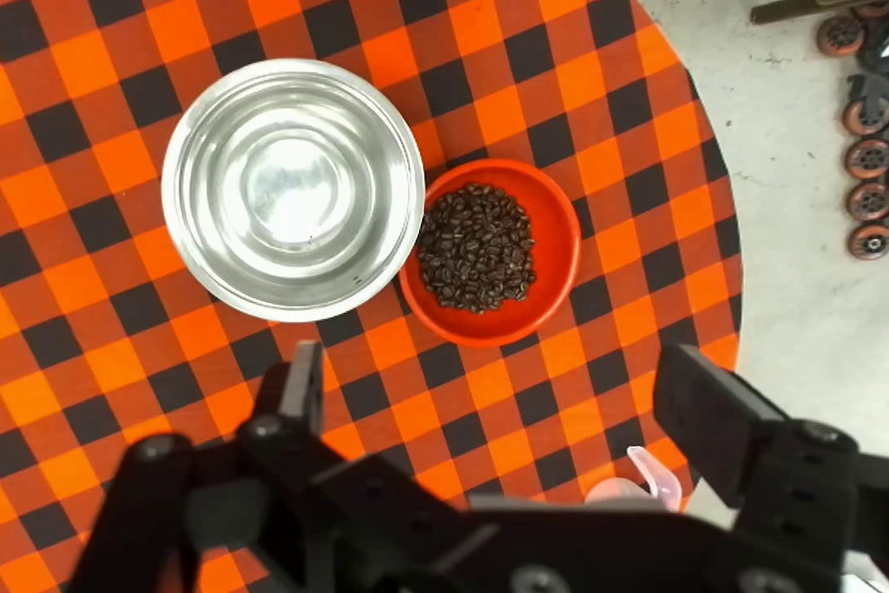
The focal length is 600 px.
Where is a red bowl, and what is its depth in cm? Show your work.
Location: (555, 235)
Opposite edges: (464, 345), (525, 163)
Size in pixels = √((525 − 464)² + (345 − 163)²) = 192 px
Physical size ≈ 16.5 cm
Depth = focal length × physical size ÷ size in pixels = 600 × 16.5 ÷ 192 = 51.6 cm
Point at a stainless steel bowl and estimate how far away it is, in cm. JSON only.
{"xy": [295, 193], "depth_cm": 47.3}
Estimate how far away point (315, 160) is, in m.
0.468
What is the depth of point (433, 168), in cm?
54.3
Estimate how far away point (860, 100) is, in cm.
138.1
